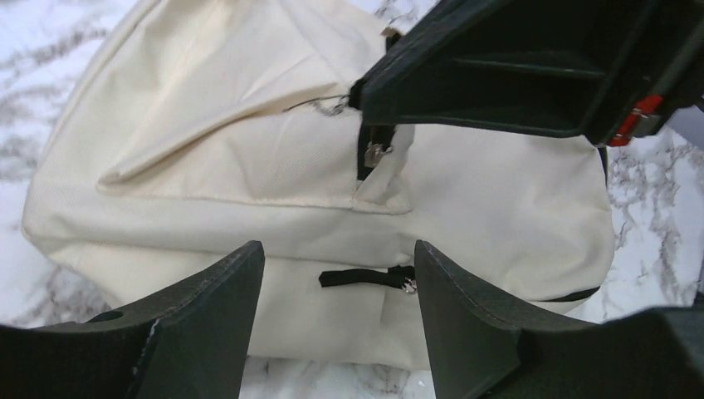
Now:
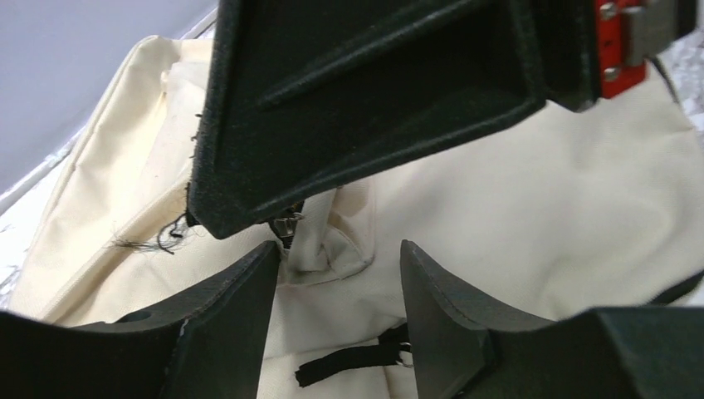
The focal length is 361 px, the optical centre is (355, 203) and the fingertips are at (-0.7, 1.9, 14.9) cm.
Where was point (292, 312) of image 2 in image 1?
[340, 228]
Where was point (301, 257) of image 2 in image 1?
[369, 188]
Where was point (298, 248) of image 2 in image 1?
[371, 180]
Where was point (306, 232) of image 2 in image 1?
[383, 169]
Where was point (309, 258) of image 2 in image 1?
[375, 191]
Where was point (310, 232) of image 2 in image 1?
[386, 170]
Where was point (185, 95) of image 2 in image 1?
[272, 13]
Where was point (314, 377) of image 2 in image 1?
[333, 282]
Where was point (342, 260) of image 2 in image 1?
[395, 201]
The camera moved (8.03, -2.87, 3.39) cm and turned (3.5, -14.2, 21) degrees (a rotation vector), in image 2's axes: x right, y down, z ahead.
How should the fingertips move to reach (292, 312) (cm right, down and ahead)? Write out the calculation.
Same point in image 1: (340, 228)
Lens distortion: small
Without the rotation = (340, 228) rotated by (-3.5, 14.2, -21) degrees = (443, 238)
Disparity in x = 443 - 292 = 151 px
Pixels from centre = 443 - 355 = 88 px
Depth = (focal length × move right - pixels from centre × move ahead) / disparity = (361 × 8.03 - 88 × 3.39) / 151 = (2898.83 - 298.32) / 151 = 2600.51 / 151 = 17.2 cm
Right of the camera = (x - centre x) × depth / focal length = (292 - 355) × 17.2 / 361 = -3.0 cm
Down from the camera = (y - centre y) × depth / focal length = (312 - 203) × 17.2 / 361 = 5.2 cm
From the fingertips = (right, down, depth) - fingertips = (-3.0, 5.2, 17.2) - (-0.7, 1.9, 14.9) = (-2.3, 3.3, 2.3) cm
Between the fingers? no
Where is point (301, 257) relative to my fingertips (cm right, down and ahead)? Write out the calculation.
Same point in image 1: (369, 188)
Lens distortion: small
Without the rotation = (369, 188) rotated by (-3.5, 14.2, -21) degrees = (457, 189)
Disparity in x = 457 - 301 = 156 px
Pixels from centre = 457 - 355 = 102 px
Depth = (focal length × move right - pixels from centre × move ahead) / disparity = (361 × 8.03 - 102 × 3.39) / 156 = (2898.83 - 345.78) / 156 = 2553.05 / 156 = 16.4 cm
Right of the camera = (x - centre x) × depth / focal length = (301 - 355) × 16.4 / 361 = -2.5 cm
Down from the camera = (y - centre y) × depth / focal length = (257 - 203) × 16.4 / 361 = 2.5 cm
From the fingertips = (right, down, depth) - fingertips = (-2.5, 2.5, 16.4) - (-0.7, 1.9, 14.9) = (-1.8, 0.6, 1.5) cm
Between the fingers? maybe
